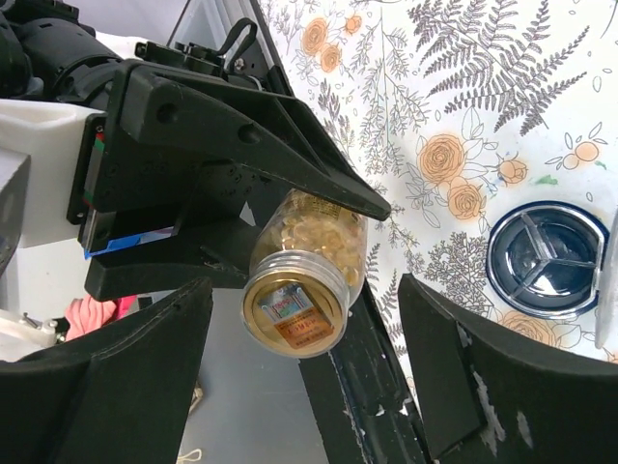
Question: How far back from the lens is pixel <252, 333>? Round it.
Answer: approximately 14 centimeters

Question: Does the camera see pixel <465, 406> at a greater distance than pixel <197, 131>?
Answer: no

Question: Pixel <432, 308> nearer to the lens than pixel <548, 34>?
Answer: yes

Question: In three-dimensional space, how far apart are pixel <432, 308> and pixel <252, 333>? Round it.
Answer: approximately 7 centimeters

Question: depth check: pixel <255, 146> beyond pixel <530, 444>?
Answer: yes

